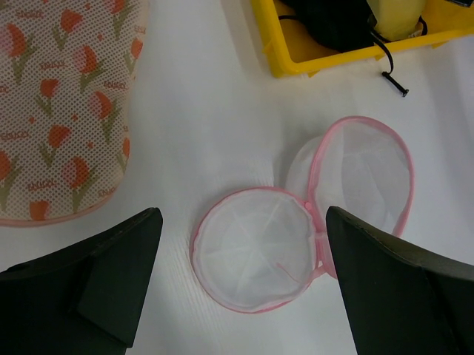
### Which direction, left or right, aligns the end effector with the laundry bag at x=261, y=248?
right

### Tell me how much farther the gripper must advance to line up with the laundry bag at x=261, y=248.
93 millimetres

